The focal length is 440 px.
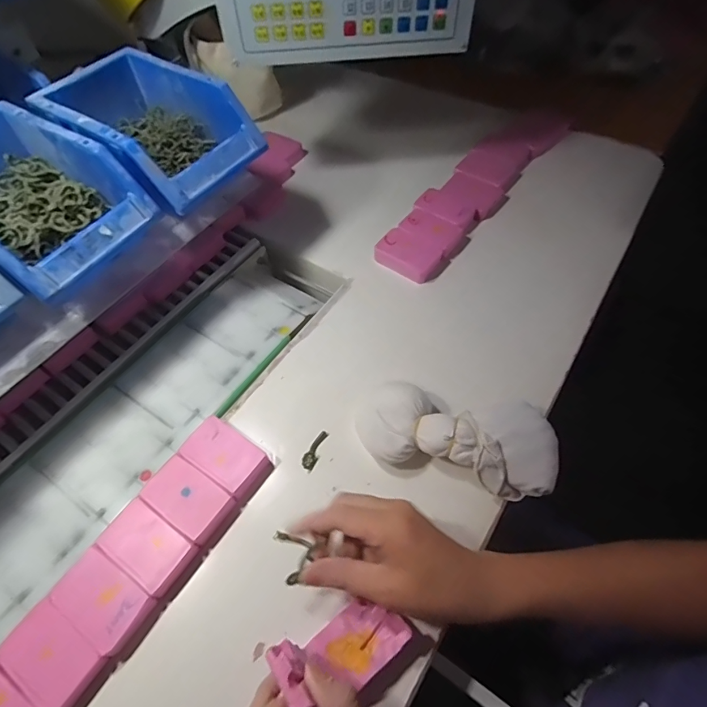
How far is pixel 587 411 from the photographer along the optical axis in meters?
0.938

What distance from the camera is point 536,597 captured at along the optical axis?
11.80 inches

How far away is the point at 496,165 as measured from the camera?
1.895 feet

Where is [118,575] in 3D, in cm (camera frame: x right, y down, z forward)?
(-18.0, 17.0, 33.4)

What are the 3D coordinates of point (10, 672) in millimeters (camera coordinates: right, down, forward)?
(-237, 220, 301)

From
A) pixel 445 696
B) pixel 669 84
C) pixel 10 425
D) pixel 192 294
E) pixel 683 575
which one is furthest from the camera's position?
pixel 669 84

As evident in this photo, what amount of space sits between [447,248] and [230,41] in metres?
0.310

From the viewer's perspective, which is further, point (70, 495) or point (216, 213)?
point (216, 213)

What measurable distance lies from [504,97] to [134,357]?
74.6 cm

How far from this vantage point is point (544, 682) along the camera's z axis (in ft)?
1.205

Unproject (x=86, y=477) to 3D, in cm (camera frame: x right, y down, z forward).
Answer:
(-23.7, 11.0, 38.7)

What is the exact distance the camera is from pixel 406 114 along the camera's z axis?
0.740 meters

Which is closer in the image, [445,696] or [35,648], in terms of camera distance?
[35,648]

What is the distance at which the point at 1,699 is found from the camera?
0.966 ft

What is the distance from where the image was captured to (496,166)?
577 millimetres

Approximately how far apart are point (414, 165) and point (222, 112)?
0.276 m

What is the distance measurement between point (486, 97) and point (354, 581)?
0.821m

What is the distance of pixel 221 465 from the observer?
0.379 meters

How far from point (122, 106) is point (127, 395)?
307 millimetres

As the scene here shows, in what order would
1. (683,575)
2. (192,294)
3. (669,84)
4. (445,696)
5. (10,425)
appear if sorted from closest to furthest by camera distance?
(683,575) → (445,696) → (10,425) → (192,294) → (669,84)

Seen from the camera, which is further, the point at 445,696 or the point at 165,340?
the point at 165,340

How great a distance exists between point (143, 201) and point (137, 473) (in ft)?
0.778

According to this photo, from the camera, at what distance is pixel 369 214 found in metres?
0.582
